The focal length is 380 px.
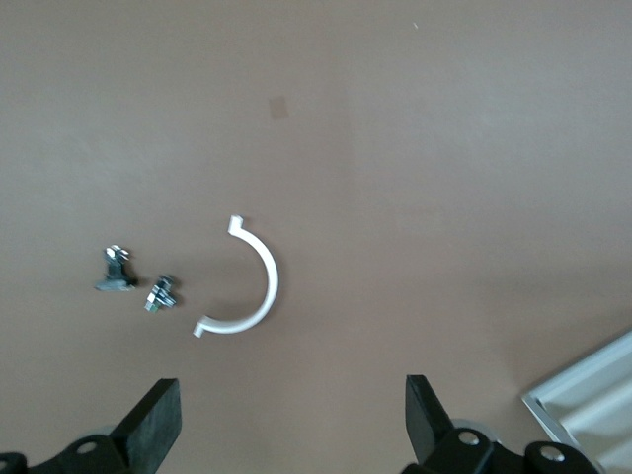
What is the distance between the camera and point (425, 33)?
0.51 metres

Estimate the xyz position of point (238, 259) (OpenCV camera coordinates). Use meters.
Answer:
(-0.122, 0.027, 0.578)

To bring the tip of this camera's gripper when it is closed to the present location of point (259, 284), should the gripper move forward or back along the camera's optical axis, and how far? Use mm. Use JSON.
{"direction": "forward", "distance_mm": 418}

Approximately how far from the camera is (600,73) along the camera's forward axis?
0.50 meters

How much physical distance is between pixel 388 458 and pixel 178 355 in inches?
14.86

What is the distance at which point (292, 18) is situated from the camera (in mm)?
519

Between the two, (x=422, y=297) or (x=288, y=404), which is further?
(x=288, y=404)

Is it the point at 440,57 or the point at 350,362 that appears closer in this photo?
the point at 440,57

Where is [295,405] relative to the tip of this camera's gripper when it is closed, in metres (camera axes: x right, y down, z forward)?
(-0.027, 0.200, 0.445)

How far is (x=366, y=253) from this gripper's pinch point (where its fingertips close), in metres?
0.41

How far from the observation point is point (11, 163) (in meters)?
0.58

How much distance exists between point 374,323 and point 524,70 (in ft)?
1.34

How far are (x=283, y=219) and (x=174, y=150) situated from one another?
7.47 inches

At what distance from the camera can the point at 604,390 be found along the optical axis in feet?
1.77

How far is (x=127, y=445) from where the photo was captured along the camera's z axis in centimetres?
11.3

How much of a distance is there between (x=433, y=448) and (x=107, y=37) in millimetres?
647

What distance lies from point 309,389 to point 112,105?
0.52m

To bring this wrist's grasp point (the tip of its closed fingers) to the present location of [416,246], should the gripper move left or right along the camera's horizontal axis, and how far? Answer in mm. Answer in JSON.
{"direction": "right", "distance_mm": 152}

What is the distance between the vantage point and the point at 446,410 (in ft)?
1.95

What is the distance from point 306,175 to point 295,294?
0.588 feet

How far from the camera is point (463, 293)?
0.56m

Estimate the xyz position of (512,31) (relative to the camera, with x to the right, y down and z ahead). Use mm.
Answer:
(256, -279, 504)

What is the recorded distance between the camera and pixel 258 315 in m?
0.58

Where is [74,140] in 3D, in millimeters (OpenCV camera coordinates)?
(-365, -150, 566)

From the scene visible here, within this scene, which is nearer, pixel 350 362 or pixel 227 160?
pixel 227 160
